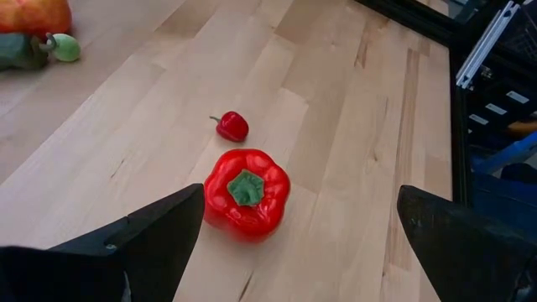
A grasp on the red pepper near (247, 183) requires a jaw opening of about 67 mm.
The distance from the camera to the red pepper near (247, 183) is 217 mm.
